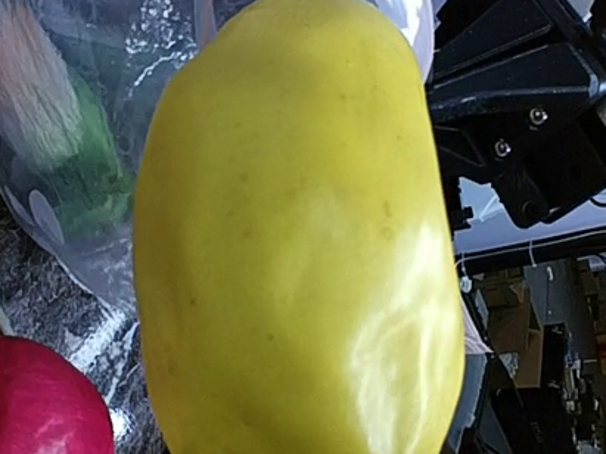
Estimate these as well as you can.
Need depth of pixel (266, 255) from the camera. Roughly 68 mm
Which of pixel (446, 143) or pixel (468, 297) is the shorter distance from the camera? Pixel (446, 143)
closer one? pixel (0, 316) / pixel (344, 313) Pixel (344, 313)
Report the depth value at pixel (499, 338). Roughly 3284 mm
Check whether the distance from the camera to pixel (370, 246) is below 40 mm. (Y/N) N
